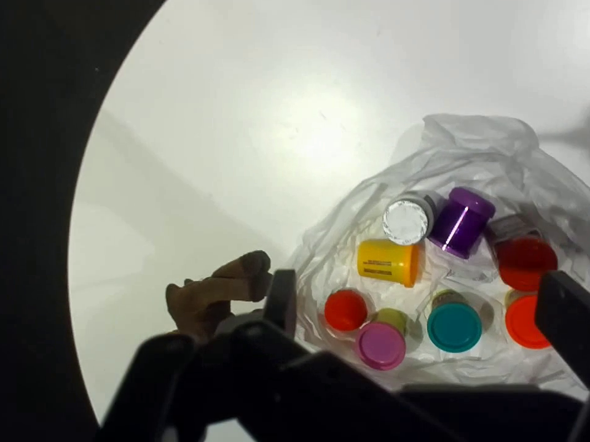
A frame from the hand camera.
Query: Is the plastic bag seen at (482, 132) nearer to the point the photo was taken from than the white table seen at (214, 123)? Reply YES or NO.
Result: YES.
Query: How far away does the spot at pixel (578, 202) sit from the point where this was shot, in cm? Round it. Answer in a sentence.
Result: Looking through the camera, the spot at pixel (578, 202) is about 38 centimetres away.
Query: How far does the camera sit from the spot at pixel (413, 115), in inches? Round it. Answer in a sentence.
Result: The spot at pixel (413, 115) lies at roughly 18 inches from the camera.
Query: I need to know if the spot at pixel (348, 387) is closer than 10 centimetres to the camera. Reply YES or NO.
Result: YES.
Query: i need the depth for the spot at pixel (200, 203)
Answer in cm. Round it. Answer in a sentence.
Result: The estimated depth of the spot at pixel (200, 203) from the camera is 54 centimetres.
